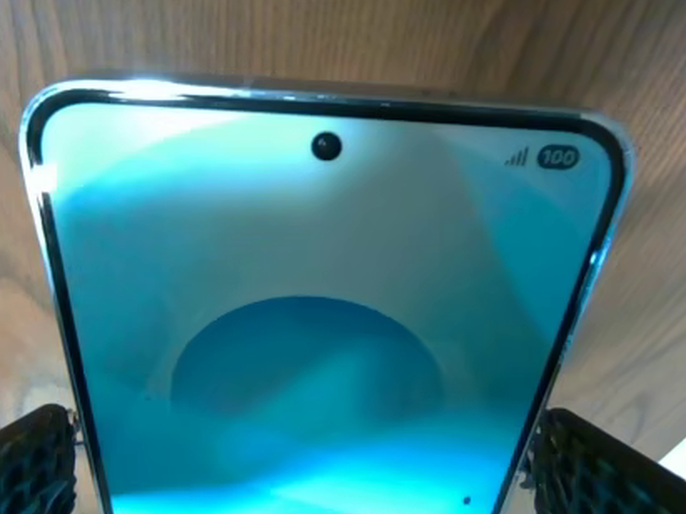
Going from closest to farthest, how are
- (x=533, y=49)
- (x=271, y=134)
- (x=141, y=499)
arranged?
(x=271, y=134) < (x=141, y=499) < (x=533, y=49)

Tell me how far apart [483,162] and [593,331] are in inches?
14.49

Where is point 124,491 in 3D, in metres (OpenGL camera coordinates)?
(-0.039, -0.042, -0.094)

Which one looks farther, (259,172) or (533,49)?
(533,49)

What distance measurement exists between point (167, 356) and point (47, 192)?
3.0 centimetres

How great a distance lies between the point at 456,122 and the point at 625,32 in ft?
0.686

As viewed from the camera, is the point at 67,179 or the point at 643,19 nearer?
the point at 67,179

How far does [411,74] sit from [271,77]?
0.189ft

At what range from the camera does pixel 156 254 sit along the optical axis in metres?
0.071

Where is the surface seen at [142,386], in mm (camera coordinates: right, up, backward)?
(-31, -20, -83)

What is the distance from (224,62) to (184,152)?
154mm

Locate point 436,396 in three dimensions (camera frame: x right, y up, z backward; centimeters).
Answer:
(1.5, -2.2, -8.8)

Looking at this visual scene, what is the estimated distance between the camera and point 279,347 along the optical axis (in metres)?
0.081

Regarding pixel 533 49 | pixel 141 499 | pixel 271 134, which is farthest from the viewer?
pixel 533 49

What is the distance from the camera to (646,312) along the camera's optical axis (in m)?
0.391

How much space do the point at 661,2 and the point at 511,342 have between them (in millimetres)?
209

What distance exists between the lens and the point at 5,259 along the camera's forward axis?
0.248 m

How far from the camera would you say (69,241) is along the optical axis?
6.9 cm

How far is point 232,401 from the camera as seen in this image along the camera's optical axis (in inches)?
3.38

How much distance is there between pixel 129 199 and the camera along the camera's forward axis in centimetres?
6.7

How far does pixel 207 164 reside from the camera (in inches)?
2.57

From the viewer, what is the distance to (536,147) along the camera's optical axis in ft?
0.221
